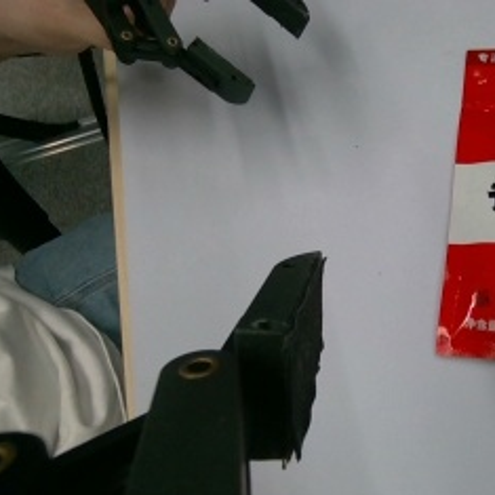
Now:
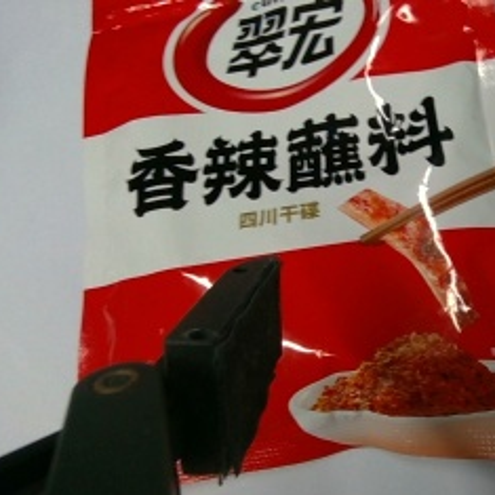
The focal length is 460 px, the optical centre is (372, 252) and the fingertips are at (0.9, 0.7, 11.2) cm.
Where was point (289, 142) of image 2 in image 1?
out of view
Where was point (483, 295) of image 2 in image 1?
out of view
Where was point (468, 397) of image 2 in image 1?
out of view
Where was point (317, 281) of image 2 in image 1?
out of view
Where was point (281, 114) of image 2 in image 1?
out of view
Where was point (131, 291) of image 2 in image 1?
[486, 249]
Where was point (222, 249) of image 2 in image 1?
out of view
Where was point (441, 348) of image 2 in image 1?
out of view
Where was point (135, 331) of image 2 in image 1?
[487, 271]
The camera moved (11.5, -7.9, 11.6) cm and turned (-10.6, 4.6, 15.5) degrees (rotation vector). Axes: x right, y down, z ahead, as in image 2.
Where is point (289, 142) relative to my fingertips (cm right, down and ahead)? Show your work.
Same point in image 1: out of view, so can't triangulate
Depth ≈ 15.6 cm
Right of the camera = (x - centre x) * depth / focal length = (289 - 372) * 15.6 / 460 = -2.8 cm
Down from the camera = (y - centre y) * depth / focal length = (142 - 252) * 15.6 / 460 = -3.7 cm
From the fingertips = (right, down, depth) - fingertips = (-2.8, -3.7, 15.6) - (0.9, 0.7, 11.2) = (-3.7, -4.4, 4.4) cm
Would the fingertips close on that exact spot? no
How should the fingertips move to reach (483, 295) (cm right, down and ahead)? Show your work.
Same point in image 1: out of view, so can't triangulate
Depth ≈ 13.3 cm
Right of the camera = (x - centre x) * depth / focal length = (483 - 372) * 13.3 / 460 = 3.2 cm
Down from the camera = (y - centre y) * depth / focal length = (295 - 252) * 13.3 / 460 = 1.2 cm
From the fingertips = (right, down, depth) - fingertips = (3.2, 1.2, 13.3) - (0.9, 0.7, 11.2) = (2.3, 0.5, 2.1) cm
Would the fingertips close on that exact spot? no
